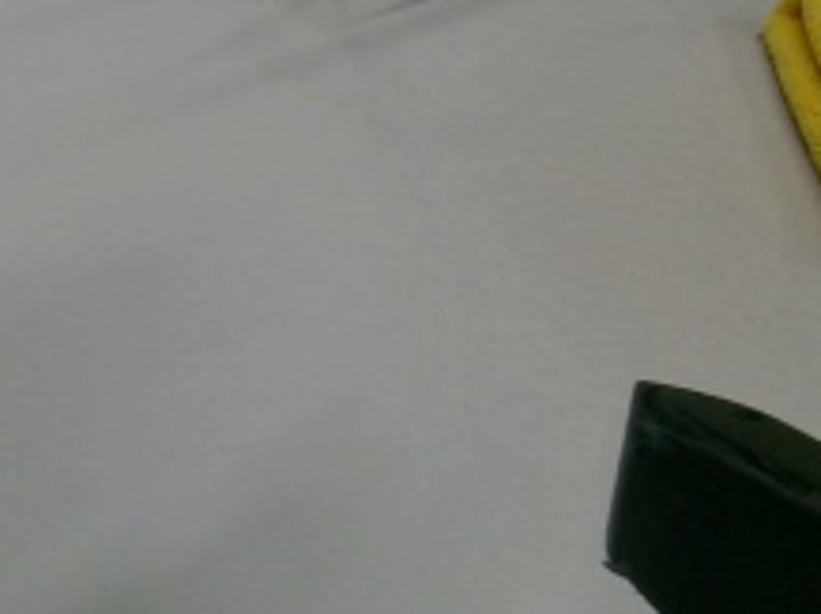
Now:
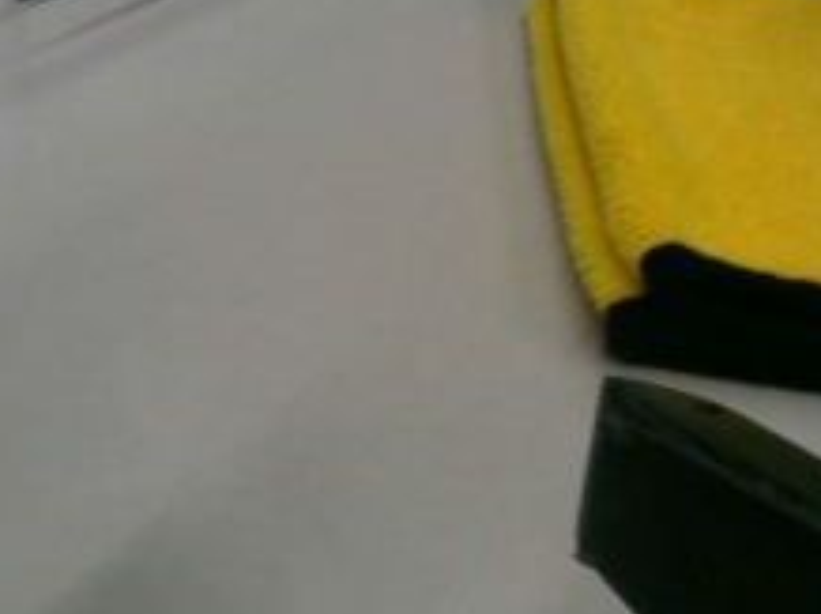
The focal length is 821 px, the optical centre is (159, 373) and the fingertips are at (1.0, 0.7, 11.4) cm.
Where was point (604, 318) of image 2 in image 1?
out of view
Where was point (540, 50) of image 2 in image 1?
[788, 56]
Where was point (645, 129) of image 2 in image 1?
out of view
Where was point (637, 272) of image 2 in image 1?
out of view
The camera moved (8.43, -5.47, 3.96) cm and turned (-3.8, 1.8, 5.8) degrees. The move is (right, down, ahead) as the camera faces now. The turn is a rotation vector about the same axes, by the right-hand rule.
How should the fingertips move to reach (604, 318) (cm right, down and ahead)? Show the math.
Same point in image 1: out of view, so can't triangulate
Depth by eye ≈ 18.1 cm
Right of the camera = (x - centre x) * depth / focal length = (604 - 159) * 18.1 / 821 = 9.8 cm
Down from the camera = (y - centre y) * depth / focal length = (318 - 373) * 18.1 / 821 = -1.2 cm
Offset = (right, down, depth) - fingertips = (9.8, -1.2, 18.1) - (1.0, 0.7, 11.4) = (8.8, -1.9, 6.7) cm
Would the fingertips close on that exact spot? no
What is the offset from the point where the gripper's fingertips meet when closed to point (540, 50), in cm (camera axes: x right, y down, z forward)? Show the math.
Same point in image 1: (788, 56)
Lens distortion: small
With the camera's turn undone = (788, 56) rotated by (3.8, -1.8, -5.8) degrees = (729, -62)
Disparity in x = 729 - 540 = 189 px
Pixels from centre = 729 - 159 = 570 px
Depth = (focal length * move right - pixels from centre * move ahead) / disparity = (821 * 8.43 - 570 * 3.96) / 189 = (6921.03 - 2257.2) / 189 = 4663.83 / 189 = 24.7 cm
Right of the camera ≈ 11.6 cm
Down from the camera ≈ -9.8 cm
Offset = (right, down, depth) - fingertips = (11.6, -9.8, 24.7) - (1.0, 0.7, 11.4) = (10.6, -10.5, 13.3) cm
Would the fingertips close on that exact spot? no
